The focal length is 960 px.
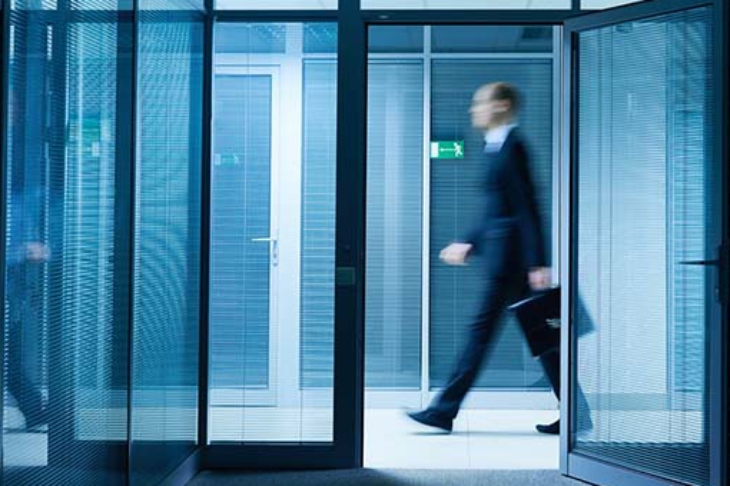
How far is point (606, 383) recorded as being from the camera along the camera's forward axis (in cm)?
406

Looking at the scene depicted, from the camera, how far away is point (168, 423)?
3.89 m

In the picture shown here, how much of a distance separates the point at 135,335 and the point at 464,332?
256cm

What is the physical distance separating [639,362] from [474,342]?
101 centimetres

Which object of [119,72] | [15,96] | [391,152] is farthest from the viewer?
[391,152]

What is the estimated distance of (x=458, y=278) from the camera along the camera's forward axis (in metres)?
5.62

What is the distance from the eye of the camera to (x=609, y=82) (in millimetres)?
4070

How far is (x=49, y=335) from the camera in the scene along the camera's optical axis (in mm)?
2680

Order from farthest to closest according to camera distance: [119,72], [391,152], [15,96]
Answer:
[391,152] → [119,72] → [15,96]

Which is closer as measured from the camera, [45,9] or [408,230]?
[45,9]

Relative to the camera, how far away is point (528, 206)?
4621mm

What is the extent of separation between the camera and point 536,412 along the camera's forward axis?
5614 mm

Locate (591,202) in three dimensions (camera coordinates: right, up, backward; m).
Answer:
(0.98, 0.18, -4.12)

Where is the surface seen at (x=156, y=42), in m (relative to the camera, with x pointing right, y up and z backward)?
(-0.79, 0.77, -3.68)

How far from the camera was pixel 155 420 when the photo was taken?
12.2ft

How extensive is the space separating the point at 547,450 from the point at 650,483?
0.93 m

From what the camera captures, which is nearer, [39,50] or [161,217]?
[39,50]

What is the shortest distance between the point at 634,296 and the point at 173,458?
6.62 ft

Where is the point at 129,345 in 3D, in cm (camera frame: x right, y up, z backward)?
(-83, -36, -341)

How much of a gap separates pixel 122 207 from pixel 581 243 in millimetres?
1961

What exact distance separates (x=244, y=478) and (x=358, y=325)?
83 centimetres

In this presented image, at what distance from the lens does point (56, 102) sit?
271cm

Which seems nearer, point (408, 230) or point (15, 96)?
point (15, 96)
